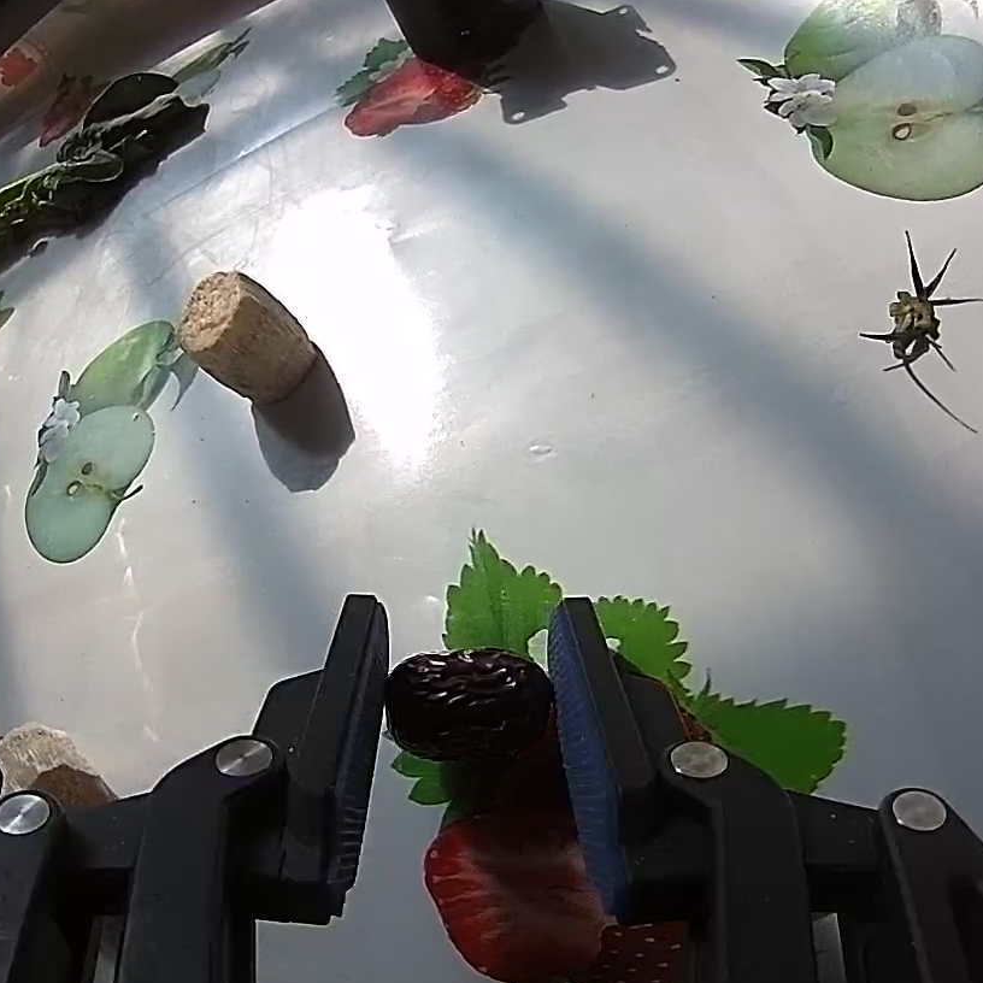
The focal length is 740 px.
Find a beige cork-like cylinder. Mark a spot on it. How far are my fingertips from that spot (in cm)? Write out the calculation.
Where the fingertips would meet: pixel (466, 628), depth ≈ 12.9 cm
Beige cork-like cylinder: pixel (240, 335), depth ≈ 17.6 cm
Ahead = object depth - fingertip depth = 17.6 - 12.9 = 4.7 cm
Right of the fingertips ≈ -5.5 cm
Down from the fingertips ≈ -5.8 cm
Total distance = √(ahead² + right² + down²) = √(4.7² + (-5.5)² + (-5.8)²) = 9.3 cm
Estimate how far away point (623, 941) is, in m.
0.096
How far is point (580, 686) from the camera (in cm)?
9.6
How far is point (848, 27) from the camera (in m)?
0.177
